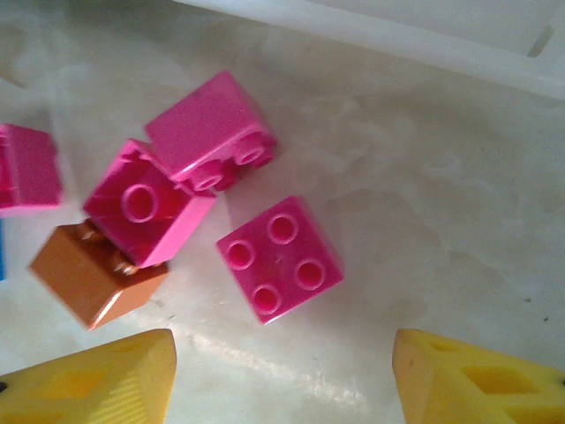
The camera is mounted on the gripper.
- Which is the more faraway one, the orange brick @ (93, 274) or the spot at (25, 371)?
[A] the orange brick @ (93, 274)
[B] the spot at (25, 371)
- [A]
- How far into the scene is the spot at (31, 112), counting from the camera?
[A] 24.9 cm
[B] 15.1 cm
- [B]
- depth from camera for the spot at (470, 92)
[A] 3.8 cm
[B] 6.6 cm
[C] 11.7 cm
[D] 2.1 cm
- [C]
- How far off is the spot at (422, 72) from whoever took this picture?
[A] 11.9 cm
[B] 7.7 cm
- [A]
